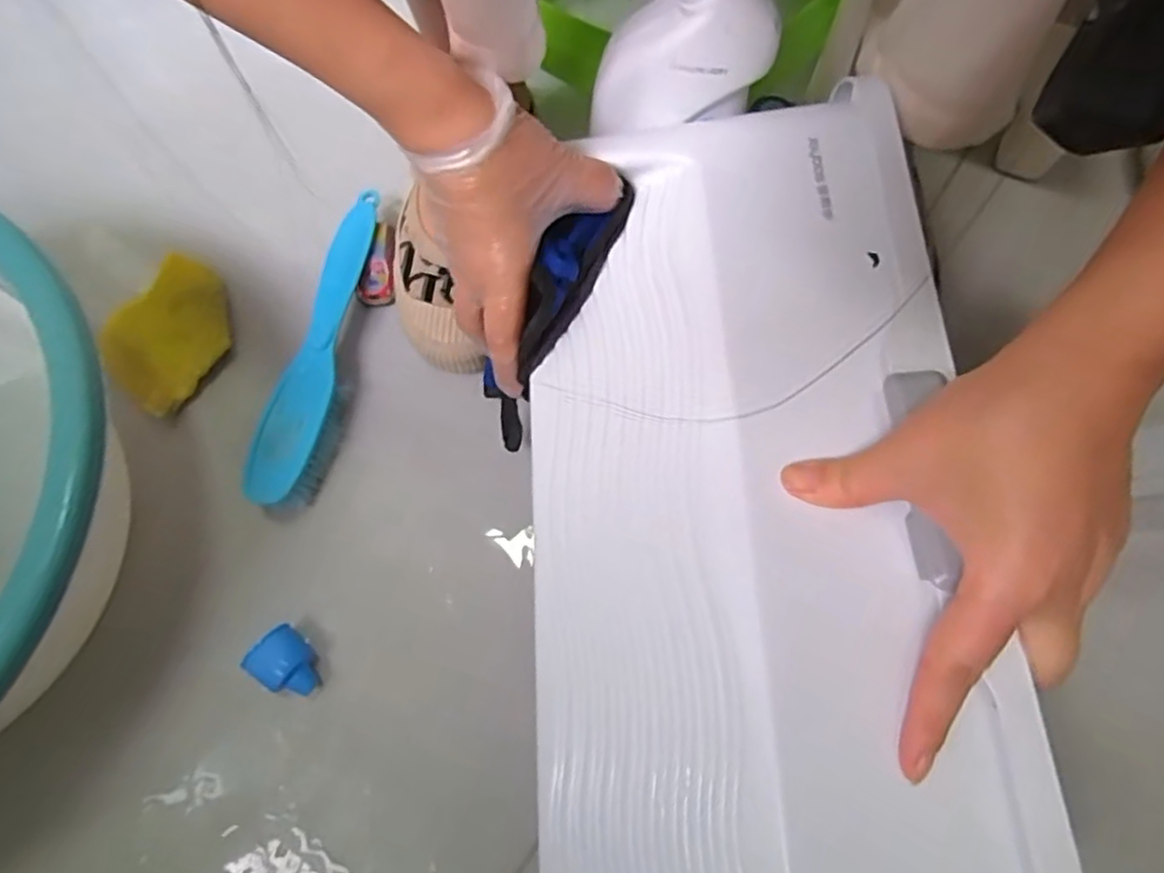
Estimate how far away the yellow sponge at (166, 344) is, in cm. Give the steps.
Edges: (221, 277), (118, 386)
True size across the line of sight: about 10.3 cm
Apparent size = sqrt((221 - 118)^2 + (386 - 277)^2) = 150 px
Focal length: about 680 px
Distance = focal length * true size / apparent size = 680 * 10.3 / 150 = 46.7 cm
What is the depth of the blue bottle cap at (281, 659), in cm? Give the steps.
Edges: (260, 639), (312, 691)
True size across the line of sight: about 4.4 cm
Apparent size = sqrt((312 - 260)^2 + (691 - 639)^2) = 74 px
Distance = focal length * true size / apparent size = 680 * 4.4 / 74 = 40.4 cm
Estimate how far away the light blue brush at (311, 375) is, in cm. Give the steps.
Edges: (379, 195), (255, 505)
True size across the line of sight: about 22.8 cm
Apparent size = sqrt((379 - 255)^2 + (505 - 195)^2) = 334 px
Distance = focal length * true size / apparent size = 680 * 22.8 / 334 = 46.4 cm
